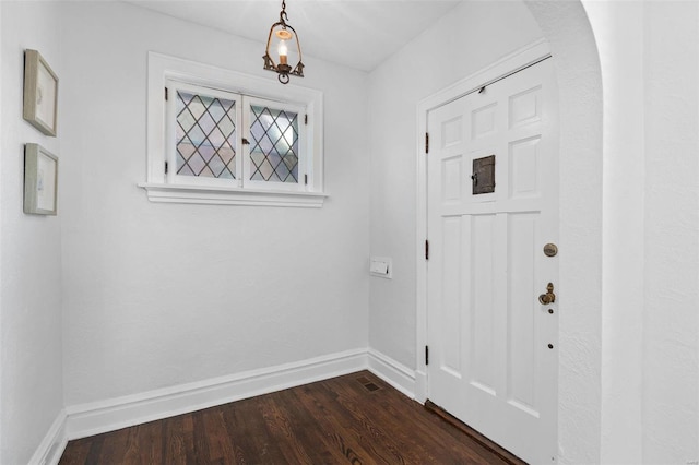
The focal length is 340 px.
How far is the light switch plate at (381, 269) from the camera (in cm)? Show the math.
Edges: (369, 267), (392, 267)
Real size ≈ 18.9 cm
Size in the image = 392 - 369 = 23 px
Depth = focal length × real size / size in the image = 340 × 18.9 / 23 = 279.4 cm
